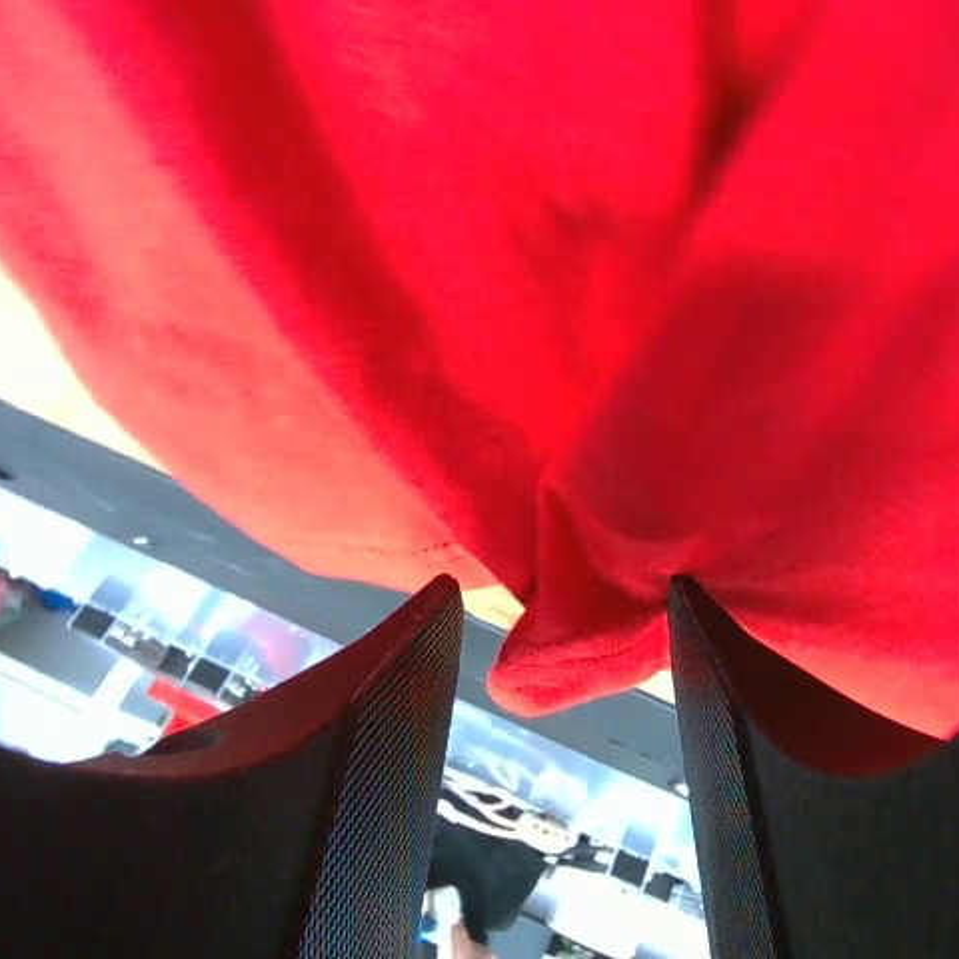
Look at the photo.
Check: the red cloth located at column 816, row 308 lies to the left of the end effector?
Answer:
No.
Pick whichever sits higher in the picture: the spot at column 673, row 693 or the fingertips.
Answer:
The fingertips.
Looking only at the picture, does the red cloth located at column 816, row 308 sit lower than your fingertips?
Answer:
No.
